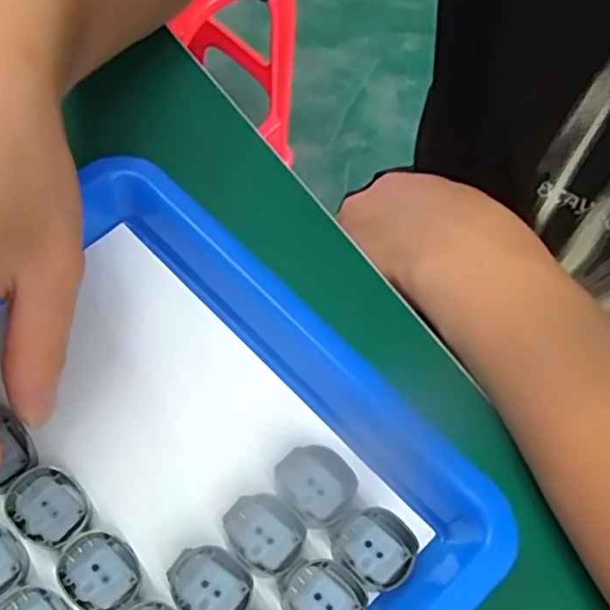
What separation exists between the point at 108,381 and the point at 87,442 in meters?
0.027

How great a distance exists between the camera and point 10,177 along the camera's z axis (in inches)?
6.64

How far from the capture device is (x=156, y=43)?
0.313 metres

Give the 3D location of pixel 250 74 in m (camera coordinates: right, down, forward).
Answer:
(-0.126, -0.456, 1.327)

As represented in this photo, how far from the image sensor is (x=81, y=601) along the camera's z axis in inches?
6.92

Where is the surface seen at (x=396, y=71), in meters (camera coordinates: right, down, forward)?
(0.182, -0.490, 1.474)

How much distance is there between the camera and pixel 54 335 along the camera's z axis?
18.9cm

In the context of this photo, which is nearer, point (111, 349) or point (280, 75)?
point (111, 349)

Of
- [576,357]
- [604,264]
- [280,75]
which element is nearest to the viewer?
[576,357]

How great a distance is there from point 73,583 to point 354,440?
4.58 inches

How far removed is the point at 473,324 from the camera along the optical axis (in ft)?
0.824

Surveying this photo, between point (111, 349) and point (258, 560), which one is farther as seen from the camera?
point (111, 349)

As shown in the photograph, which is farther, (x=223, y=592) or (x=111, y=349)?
(x=111, y=349)

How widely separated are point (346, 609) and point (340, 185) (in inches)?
45.14

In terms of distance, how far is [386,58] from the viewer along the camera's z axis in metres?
1.554

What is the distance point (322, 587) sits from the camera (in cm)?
19.4

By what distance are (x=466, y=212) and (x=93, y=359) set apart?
0.173m

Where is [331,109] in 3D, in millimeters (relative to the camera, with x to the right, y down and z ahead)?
(39, -394, 1381)

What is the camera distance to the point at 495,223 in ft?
0.897

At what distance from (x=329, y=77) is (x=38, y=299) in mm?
1361

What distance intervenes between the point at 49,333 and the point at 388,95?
1317mm

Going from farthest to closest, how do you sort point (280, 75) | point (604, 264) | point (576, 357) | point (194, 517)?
point (280, 75)
point (604, 264)
point (576, 357)
point (194, 517)

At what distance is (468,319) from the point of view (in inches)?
9.94
